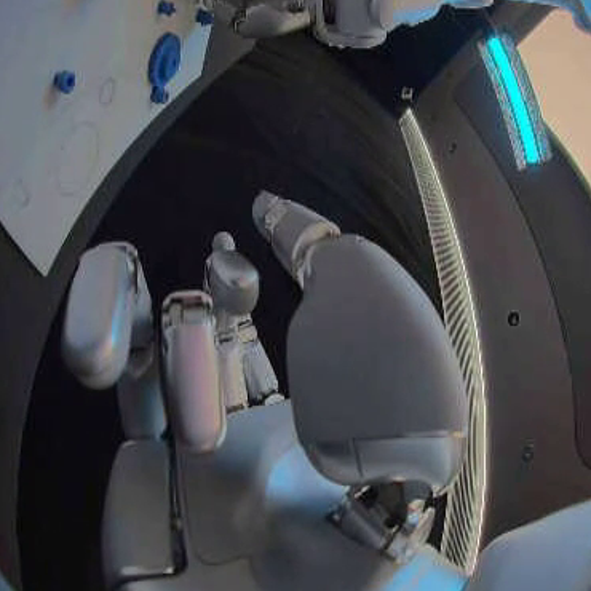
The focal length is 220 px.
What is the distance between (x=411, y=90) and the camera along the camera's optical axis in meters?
1.974

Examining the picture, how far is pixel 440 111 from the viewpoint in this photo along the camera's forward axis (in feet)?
5.407

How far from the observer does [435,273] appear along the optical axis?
1.379 metres

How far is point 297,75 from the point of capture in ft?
3.959

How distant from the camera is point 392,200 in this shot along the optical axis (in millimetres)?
1324

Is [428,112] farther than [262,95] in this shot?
Yes

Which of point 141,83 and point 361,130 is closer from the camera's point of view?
point 141,83

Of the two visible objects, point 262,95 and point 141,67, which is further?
point 262,95

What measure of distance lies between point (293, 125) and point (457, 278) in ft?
4.193

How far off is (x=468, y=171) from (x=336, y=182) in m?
1.234

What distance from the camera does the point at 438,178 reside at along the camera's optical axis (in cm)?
154.0

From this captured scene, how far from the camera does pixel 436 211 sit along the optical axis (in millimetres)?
1484

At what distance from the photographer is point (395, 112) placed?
2213 millimetres

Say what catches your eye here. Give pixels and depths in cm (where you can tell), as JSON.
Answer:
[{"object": "cyan light bar", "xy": [511, 75]}, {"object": "pale ribbed strip", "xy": [444, 293], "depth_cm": 126.5}]

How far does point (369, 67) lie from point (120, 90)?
2891mm

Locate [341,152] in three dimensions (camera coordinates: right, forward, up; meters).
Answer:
(0.275, 1.144, 0.669)

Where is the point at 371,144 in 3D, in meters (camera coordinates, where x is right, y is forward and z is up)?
(0.592, 1.434, 0.913)

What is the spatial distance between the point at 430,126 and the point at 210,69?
235.7 cm
